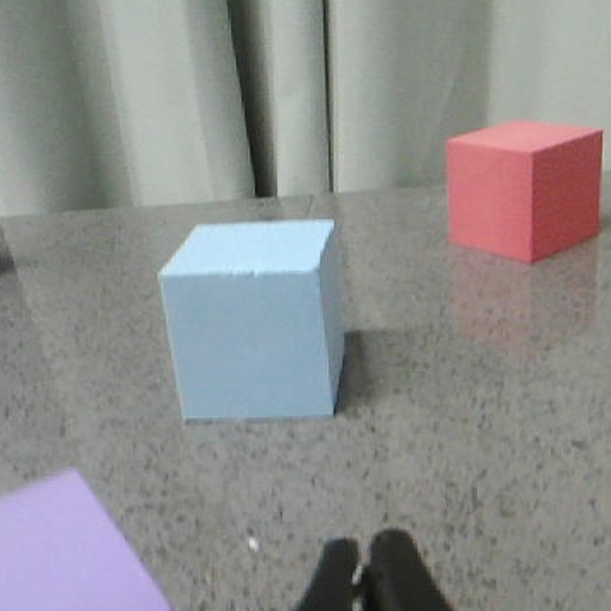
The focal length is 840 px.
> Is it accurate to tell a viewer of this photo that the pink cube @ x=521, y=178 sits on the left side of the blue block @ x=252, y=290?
no
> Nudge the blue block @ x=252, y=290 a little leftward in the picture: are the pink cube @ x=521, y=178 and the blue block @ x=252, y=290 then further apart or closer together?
further apart
